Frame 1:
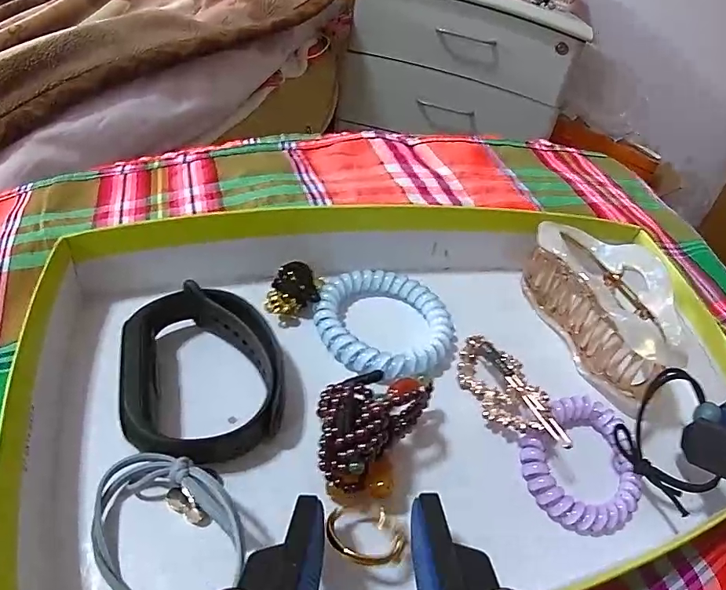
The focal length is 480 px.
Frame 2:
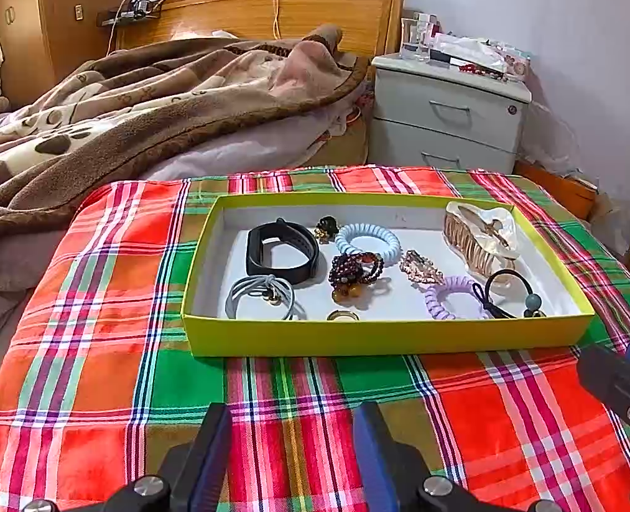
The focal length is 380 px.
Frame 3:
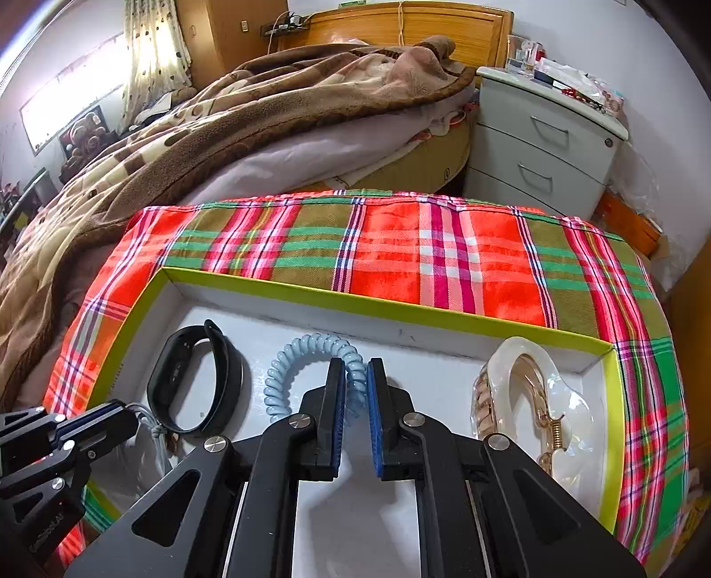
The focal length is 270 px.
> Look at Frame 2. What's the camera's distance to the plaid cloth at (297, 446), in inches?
about 6.9 inches
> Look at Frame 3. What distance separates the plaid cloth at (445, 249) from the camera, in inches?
about 6.8 inches
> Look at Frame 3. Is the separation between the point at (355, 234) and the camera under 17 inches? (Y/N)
Y
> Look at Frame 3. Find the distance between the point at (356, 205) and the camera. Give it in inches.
about 8.2 inches
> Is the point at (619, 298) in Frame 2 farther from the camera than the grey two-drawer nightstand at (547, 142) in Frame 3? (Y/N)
N
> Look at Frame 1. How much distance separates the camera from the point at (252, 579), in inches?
about 2.9 inches
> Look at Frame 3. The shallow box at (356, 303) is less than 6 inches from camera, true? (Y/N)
Y
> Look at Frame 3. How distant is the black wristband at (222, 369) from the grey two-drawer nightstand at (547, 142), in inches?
about 29.6 inches
